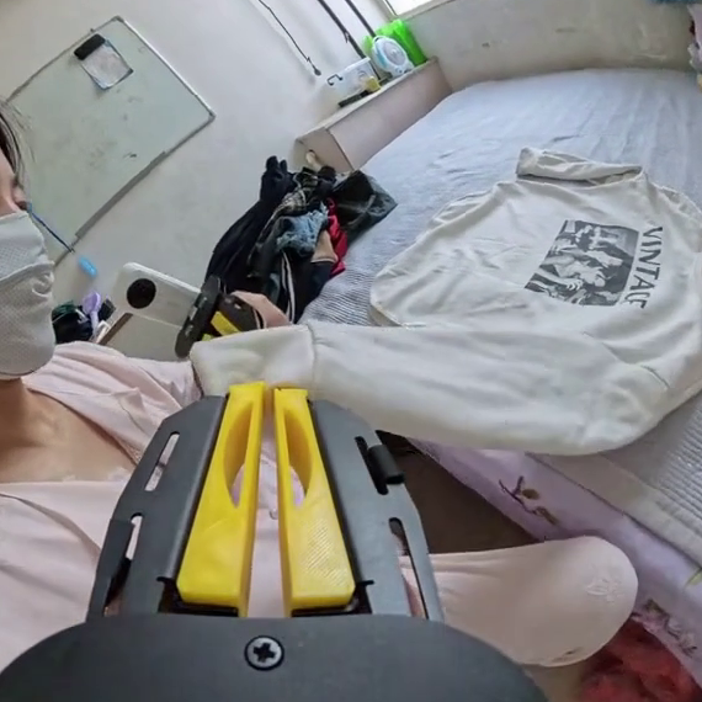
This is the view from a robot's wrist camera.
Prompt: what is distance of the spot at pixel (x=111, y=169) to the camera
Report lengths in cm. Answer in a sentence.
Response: The camera sees the spot at pixel (x=111, y=169) at a depth of 115.5 cm.

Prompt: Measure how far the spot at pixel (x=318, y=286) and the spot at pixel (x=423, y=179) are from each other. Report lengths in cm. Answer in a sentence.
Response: Between the spot at pixel (x=318, y=286) and the spot at pixel (x=423, y=179), the distance is 54.2 cm.

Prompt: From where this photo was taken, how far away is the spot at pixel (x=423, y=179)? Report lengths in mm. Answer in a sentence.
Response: In camera coordinates, the spot at pixel (x=423, y=179) has a depth of 1036 mm.

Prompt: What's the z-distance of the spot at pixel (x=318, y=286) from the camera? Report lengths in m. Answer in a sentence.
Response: The estimated depth of the spot at pixel (x=318, y=286) from the camera is 0.830 m.

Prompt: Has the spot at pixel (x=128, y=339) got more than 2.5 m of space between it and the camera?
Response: No

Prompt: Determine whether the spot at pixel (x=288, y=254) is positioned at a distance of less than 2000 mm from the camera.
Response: Yes

